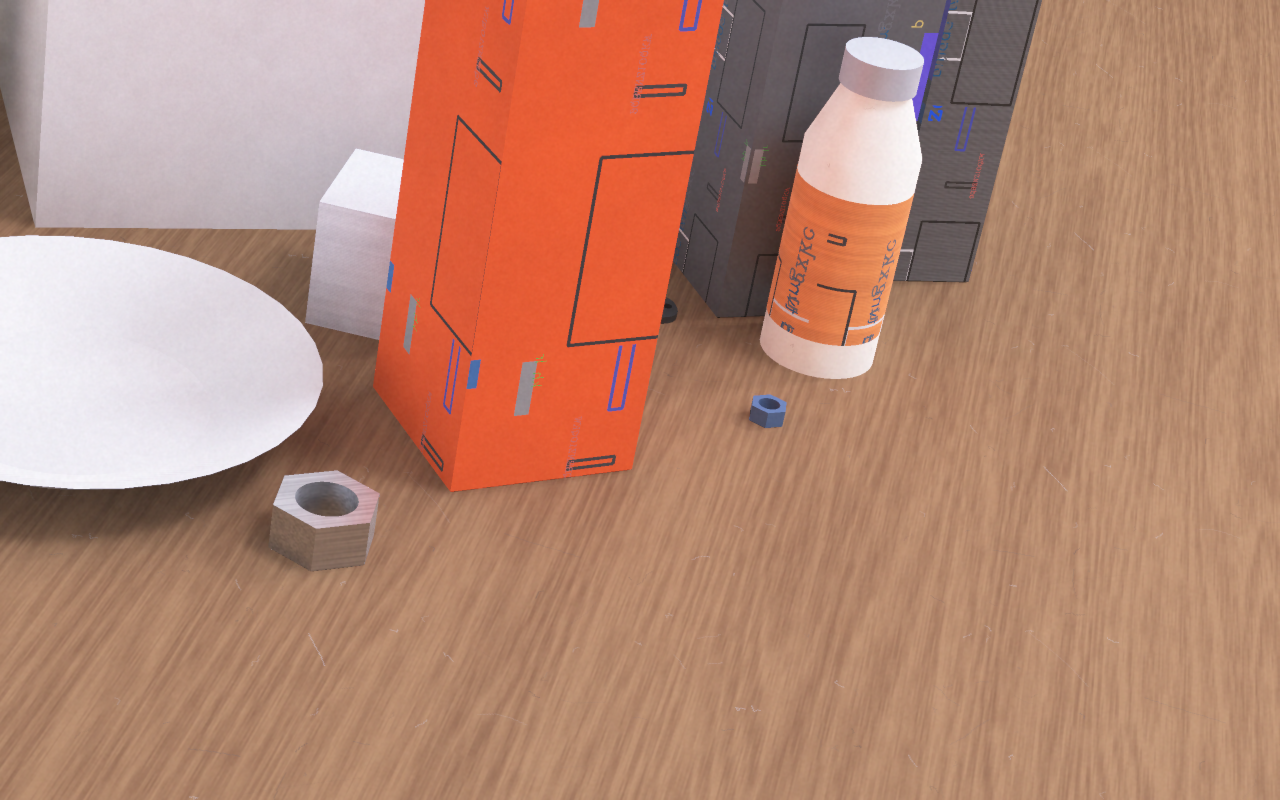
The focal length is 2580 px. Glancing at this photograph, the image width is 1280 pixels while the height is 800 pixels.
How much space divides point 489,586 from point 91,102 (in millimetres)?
277

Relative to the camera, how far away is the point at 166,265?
959 mm

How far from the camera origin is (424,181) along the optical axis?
888 mm

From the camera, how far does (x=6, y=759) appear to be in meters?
0.735

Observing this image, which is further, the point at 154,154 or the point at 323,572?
the point at 154,154

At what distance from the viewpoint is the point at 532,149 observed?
83.6 centimetres

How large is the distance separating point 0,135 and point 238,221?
0.388ft

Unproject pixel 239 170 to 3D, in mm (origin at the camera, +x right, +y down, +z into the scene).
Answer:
(-159, -91, 1026)

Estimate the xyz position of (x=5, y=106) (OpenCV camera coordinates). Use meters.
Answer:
(-0.270, -0.125, 1.099)

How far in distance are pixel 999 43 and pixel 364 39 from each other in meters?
0.257

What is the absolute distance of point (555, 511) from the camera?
0.897 meters

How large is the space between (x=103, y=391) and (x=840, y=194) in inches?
11.14

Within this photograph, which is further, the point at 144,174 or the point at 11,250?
the point at 144,174

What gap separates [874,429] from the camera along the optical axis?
38.79 inches

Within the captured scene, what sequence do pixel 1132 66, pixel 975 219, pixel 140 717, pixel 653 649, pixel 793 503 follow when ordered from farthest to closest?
pixel 1132 66
pixel 975 219
pixel 793 503
pixel 653 649
pixel 140 717

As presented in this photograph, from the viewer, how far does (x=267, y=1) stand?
0.992 metres

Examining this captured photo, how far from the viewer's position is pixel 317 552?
0.837 m
